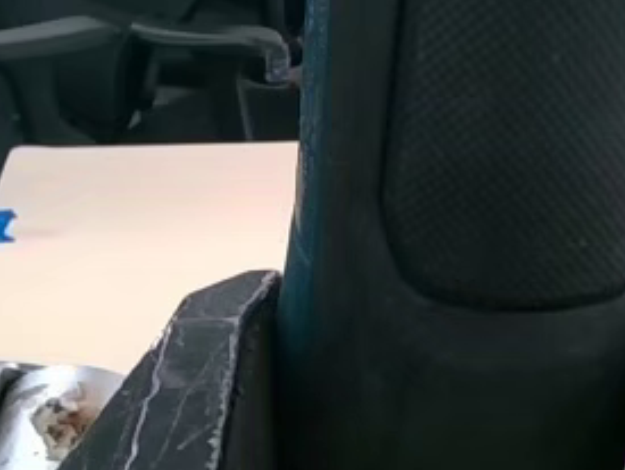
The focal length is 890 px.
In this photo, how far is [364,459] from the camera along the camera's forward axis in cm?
7.9

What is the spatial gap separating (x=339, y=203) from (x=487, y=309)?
1.5cm

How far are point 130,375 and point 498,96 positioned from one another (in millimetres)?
37

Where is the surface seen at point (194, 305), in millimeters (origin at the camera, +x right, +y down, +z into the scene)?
(-11, 6, 84)

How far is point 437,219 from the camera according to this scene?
6.8 cm

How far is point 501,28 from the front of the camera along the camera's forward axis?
0.062 m

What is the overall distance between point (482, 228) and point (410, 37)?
0.052ft

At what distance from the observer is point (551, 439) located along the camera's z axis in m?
0.078

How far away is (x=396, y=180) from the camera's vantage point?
0.068 meters

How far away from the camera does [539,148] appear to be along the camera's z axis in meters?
0.065

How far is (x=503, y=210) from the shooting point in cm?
6.7

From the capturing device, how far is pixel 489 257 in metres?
0.069

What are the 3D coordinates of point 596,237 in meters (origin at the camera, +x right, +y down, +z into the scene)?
(0.023, 0.000, 0.070)

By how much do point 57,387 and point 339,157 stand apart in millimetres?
233

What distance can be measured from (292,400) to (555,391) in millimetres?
24

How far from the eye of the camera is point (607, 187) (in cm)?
6.8

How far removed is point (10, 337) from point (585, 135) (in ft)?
1.377

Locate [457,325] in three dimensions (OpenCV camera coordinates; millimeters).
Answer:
(12, 7, 72)
